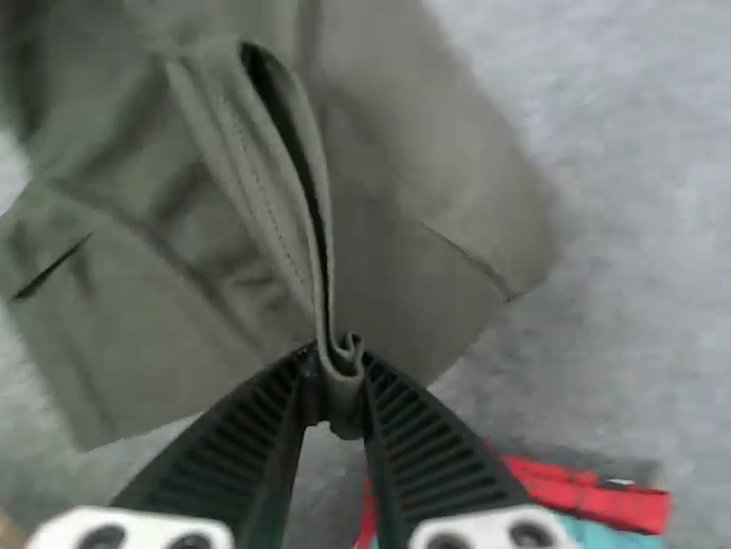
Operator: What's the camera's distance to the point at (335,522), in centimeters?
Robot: About 29.7 centimeters
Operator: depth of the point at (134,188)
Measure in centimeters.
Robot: About 22.5 centimeters
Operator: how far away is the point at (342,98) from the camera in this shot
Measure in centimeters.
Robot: About 23.2 centimeters
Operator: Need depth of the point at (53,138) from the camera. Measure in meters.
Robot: About 0.223 meters
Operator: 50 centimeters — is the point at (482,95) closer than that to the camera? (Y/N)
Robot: Y
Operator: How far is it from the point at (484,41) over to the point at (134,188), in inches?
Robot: About 7.0 inches
